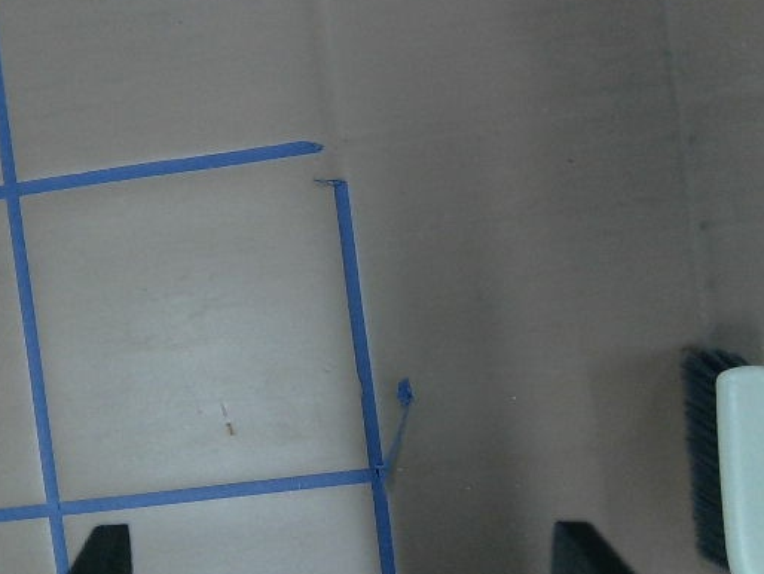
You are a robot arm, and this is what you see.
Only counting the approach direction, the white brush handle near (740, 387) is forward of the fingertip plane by 25.9 cm.
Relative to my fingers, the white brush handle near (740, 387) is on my right.
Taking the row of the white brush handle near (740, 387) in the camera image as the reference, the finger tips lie below it.
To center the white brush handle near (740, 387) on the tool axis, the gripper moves 25.8 cm right and 3.1 cm down.
